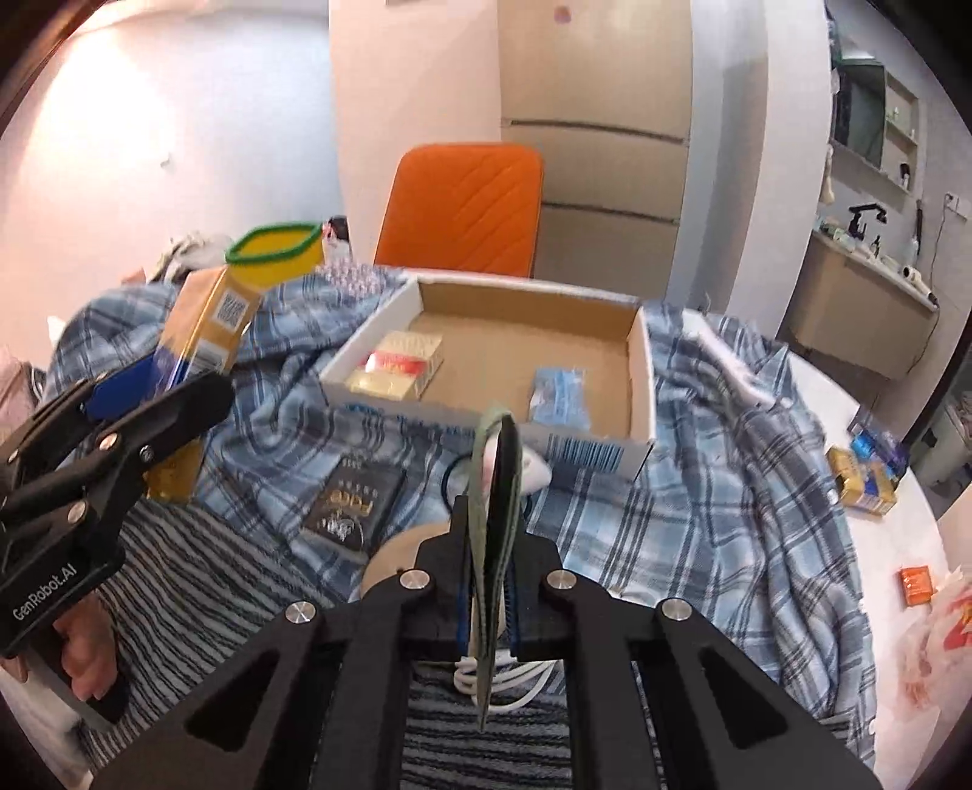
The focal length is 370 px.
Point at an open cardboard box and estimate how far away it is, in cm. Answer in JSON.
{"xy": [535, 341], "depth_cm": 35.9}
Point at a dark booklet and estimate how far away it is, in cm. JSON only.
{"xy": [356, 505], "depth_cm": 20.5}
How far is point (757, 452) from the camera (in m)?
0.23
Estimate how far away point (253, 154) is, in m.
1.89
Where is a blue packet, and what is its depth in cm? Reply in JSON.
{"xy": [559, 392], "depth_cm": 25.9}
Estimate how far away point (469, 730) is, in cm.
11.0
